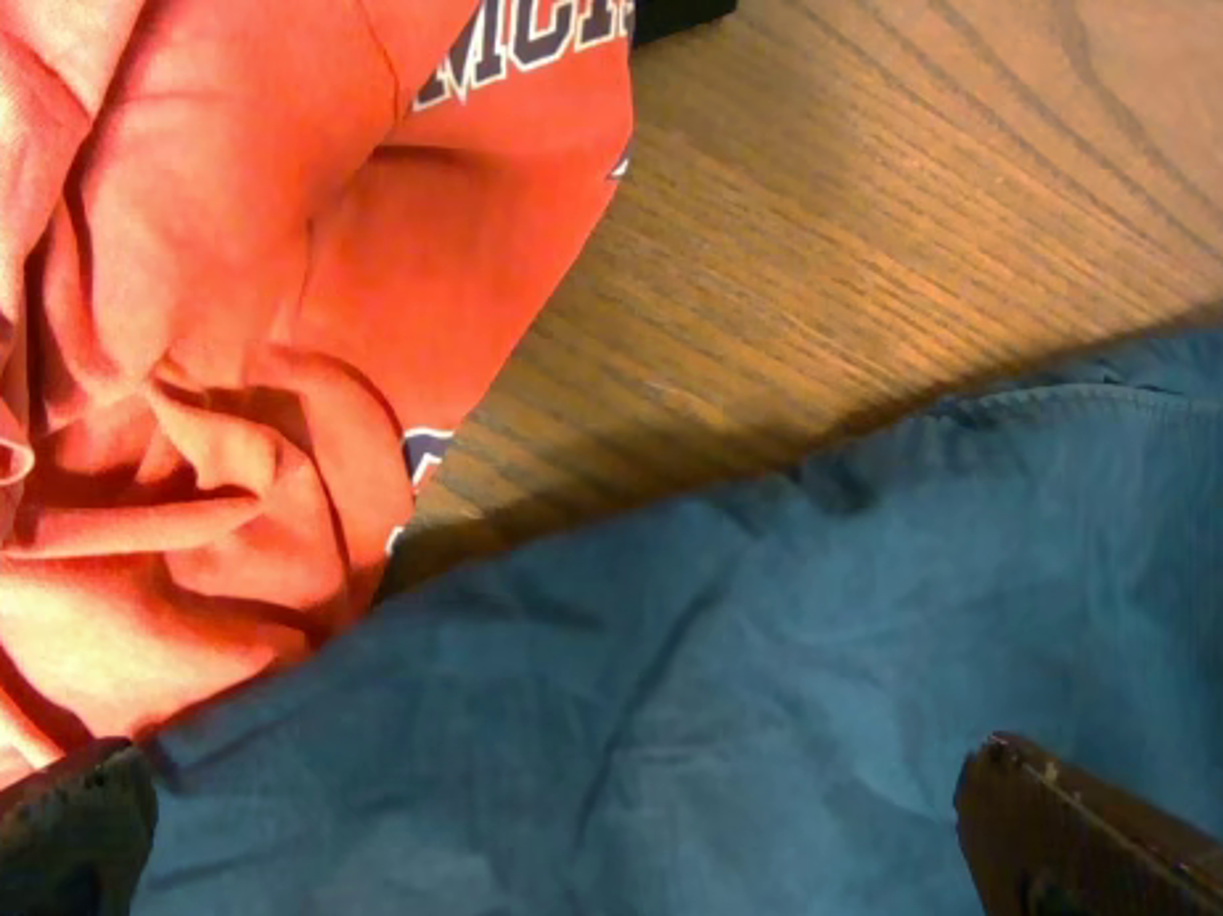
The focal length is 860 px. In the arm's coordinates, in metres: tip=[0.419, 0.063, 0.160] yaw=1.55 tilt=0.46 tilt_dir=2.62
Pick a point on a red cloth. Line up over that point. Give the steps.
Red cloth: at (162, 266)
Spot straight below the gripper: (426, 557)
Offset right in the picture: about -0.061 m
Offset up in the picture: about 0.074 m
Picture right, in the arm's axes = (cos(yaw), sin(yaw)) = (cos(1.55), sin(1.55)) = (0.021, 1.000)
Picture up, in the arm's axes = (-sin(yaw), cos(yaw)) = (-1.000, 0.021)
Move = offset right * picture right + offset up * picture up = -0.061 * (0.021, 1.000) + 0.074 * (-1.000, 0.021) = (-0.075, -0.059) m
New position = tip + move = (0.419, 0.063) + (-0.075, -0.059) = (0.344, 0.004) m
Distance to move = sqrt((-0.075)^2 + (-0.059)^2) = 0.095 m
Lined up to begin with (within 0.02 m)? 0.095 >= 0.02, so no
